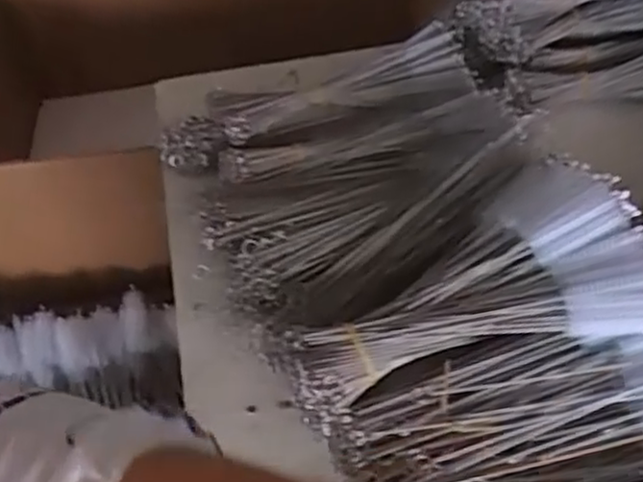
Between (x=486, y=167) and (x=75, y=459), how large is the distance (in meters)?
0.320

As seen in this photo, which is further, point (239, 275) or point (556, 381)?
point (239, 275)

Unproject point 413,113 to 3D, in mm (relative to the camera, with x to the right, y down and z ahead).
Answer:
(68, -94, 550)

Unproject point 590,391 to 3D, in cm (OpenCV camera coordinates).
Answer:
(13.8, 7.7, 38.2)

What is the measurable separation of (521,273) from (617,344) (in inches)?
2.37

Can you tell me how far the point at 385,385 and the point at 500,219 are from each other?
117 millimetres

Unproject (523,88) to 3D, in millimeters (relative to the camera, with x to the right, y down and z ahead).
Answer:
(153, -115, 563)

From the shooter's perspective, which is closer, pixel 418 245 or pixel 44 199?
pixel 418 245

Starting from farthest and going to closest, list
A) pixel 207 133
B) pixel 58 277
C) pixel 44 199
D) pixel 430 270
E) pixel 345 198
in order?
pixel 58 277 → pixel 44 199 → pixel 207 133 → pixel 345 198 → pixel 430 270

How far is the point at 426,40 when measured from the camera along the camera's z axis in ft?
1.953

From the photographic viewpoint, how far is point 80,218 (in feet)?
2.452

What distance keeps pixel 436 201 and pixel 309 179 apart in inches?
3.83

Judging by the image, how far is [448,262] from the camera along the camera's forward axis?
16.82 inches

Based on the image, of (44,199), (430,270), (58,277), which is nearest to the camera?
(430,270)

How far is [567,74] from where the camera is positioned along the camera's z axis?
1.884 feet

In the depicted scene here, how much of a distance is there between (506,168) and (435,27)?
0.185 m

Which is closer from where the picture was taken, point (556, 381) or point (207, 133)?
point (556, 381)

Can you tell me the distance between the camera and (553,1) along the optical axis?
1.890 feet

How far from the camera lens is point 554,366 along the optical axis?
388 millimetres

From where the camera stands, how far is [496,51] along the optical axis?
0.574 meters

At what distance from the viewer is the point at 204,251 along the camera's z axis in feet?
1.538

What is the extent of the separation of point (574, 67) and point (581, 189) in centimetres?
21.4

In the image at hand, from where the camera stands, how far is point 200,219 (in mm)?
483
